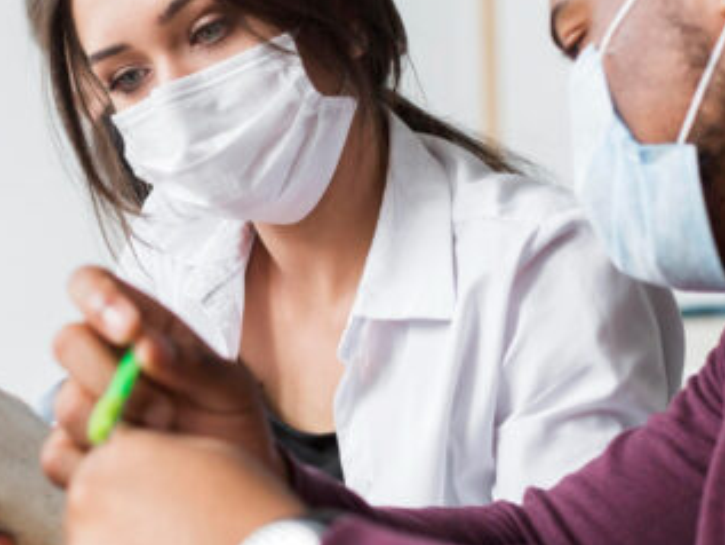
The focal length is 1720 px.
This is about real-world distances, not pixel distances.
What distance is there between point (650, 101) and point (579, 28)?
80 millimetres

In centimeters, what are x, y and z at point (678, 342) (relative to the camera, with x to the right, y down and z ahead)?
(31, 7, 173)

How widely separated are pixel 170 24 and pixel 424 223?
1.04 ft

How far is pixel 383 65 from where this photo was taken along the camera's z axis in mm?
1822

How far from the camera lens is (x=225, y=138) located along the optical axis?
5.50ft

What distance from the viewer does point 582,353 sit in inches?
61.9

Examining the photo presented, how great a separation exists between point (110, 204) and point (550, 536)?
35.5 inches

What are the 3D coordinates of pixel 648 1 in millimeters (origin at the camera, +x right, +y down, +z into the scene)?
(163, -155, 987)

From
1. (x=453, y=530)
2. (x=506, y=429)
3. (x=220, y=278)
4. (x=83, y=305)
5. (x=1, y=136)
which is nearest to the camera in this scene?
(x=83, y=305)

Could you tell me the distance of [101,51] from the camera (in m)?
1.72

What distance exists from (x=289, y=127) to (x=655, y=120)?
0.71 meters

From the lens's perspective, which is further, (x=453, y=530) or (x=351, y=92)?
(x=351, y=92)

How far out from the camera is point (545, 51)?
6739mm

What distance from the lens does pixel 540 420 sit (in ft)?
5.01

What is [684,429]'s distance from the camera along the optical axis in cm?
123

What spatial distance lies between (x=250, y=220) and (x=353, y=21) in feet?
0.79

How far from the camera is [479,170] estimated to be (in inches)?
71.0

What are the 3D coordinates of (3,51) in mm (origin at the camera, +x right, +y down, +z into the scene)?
(-659, -405, 3137)

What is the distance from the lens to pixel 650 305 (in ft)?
5.46

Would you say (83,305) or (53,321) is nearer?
(83,305)

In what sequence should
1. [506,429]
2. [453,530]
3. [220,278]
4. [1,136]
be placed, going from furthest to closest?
1. [1,136]
2. [220,278]
3. [506,429]
4. [453,530]

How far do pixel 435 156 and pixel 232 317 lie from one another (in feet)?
0.92

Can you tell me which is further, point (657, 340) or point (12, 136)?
point (12, 136)
